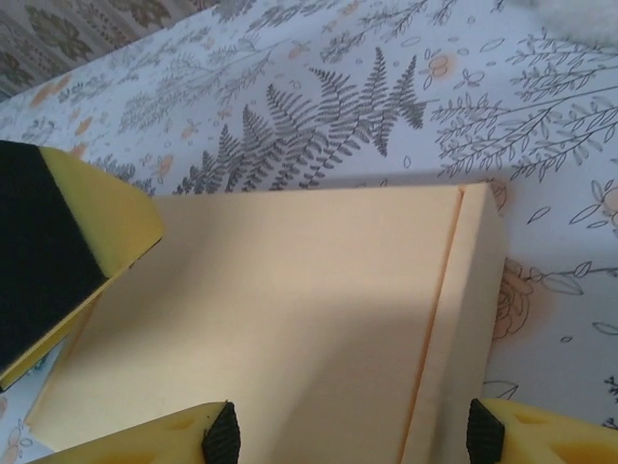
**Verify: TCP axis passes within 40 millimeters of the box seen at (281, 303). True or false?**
True.

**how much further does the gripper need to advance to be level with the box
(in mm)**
36

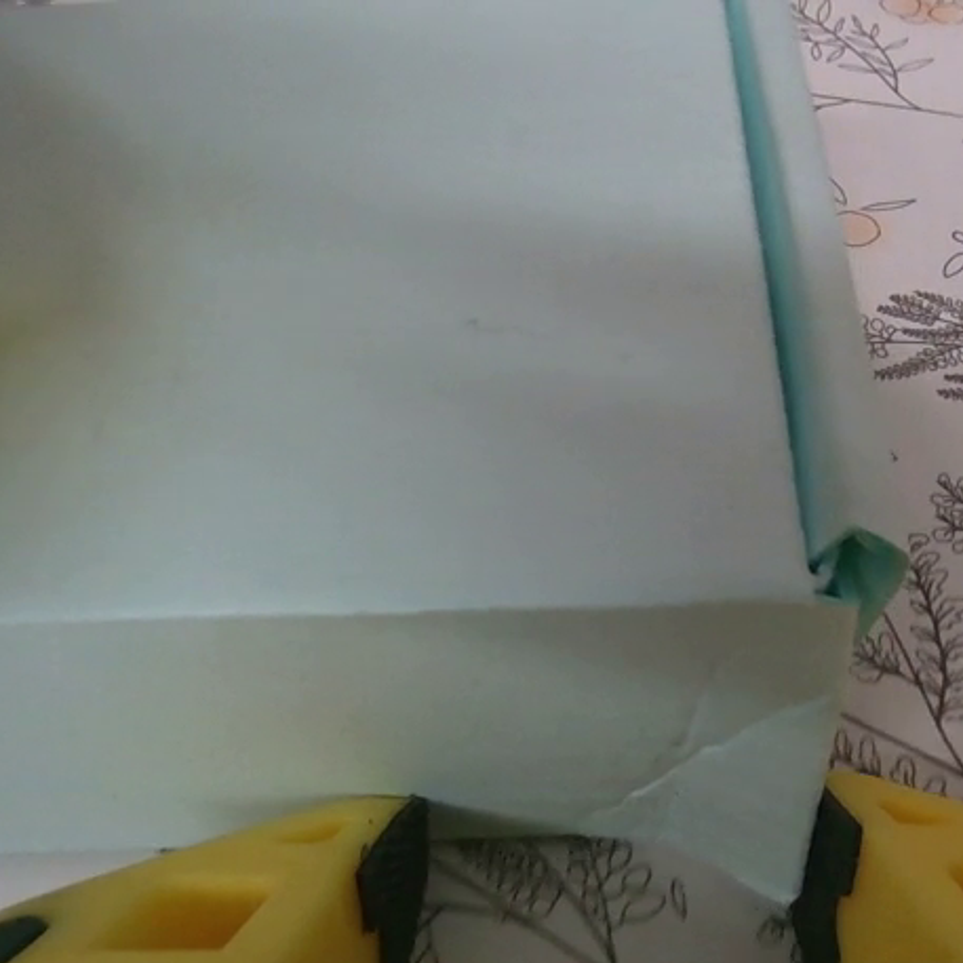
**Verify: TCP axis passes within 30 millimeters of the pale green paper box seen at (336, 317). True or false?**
False.

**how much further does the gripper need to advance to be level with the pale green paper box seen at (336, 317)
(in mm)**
14

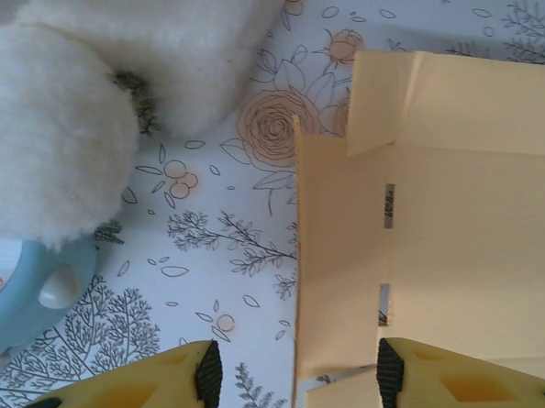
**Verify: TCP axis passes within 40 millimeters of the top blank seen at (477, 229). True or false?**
False.

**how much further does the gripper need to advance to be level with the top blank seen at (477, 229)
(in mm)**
87

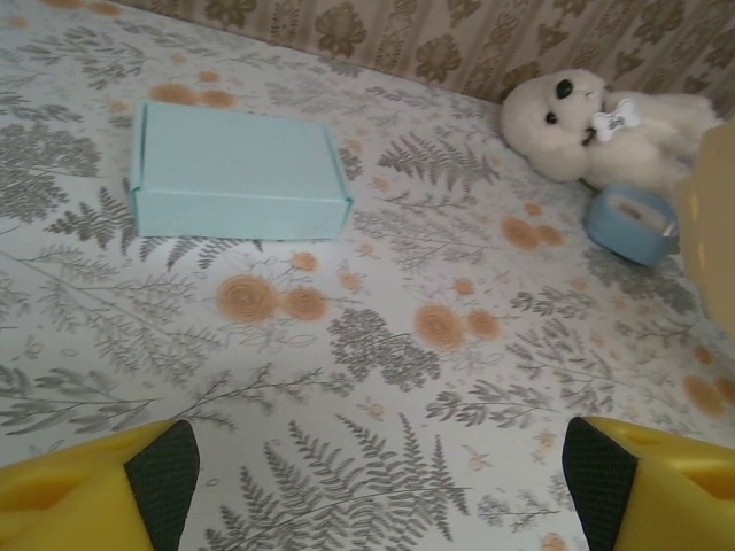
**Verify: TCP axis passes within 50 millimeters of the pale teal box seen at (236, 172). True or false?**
False.

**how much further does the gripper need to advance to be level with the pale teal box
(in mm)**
254

